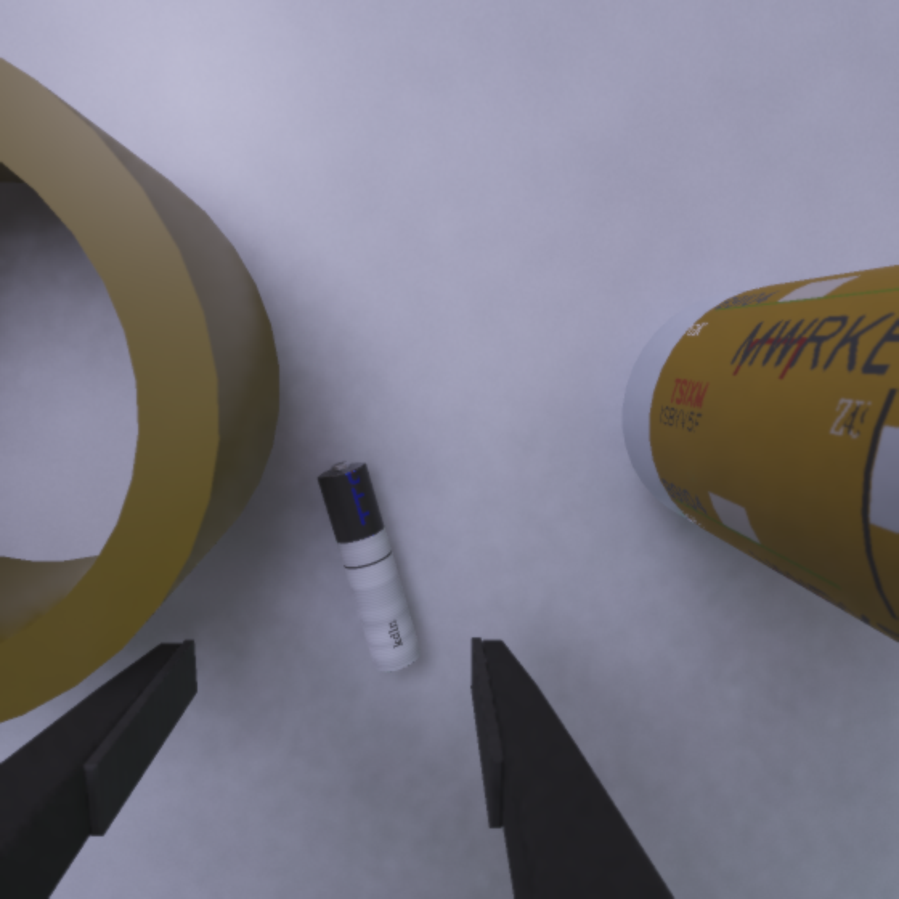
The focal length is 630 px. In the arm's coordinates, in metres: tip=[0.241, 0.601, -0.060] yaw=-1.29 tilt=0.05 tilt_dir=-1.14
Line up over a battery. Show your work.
Battery: pixel (370, 565)
Where the gripper would land: (347, 593)
Offset right in the image ≈ 0.006 m
Offset up in the image ≈ 0.010 m
Image right, in the arm's axes = (cos(yaw), sin(yaw)) = (cos(-1.29), sin(-1.29)) = (0.277, -0.961)
Image up, in the arm's axes = (-sin(yaw), cos(yaw)) = (0.961, 0.277)
Move = offset right · image right + offset up · image up = 0.006 · (0.277, -0.961) + 0.010 · (0.961, 0.277) = (0.011, -0.003) m
Target = tip + move = (0.241, 0.601) + (0.011, -0.003) = (0.252, 0.598) m
Distance to move = √(0.011² + (-0.003)²) = 0.011 m
Lined up before the move (within 0.02 m)? 0.011 < 0.02, so yes
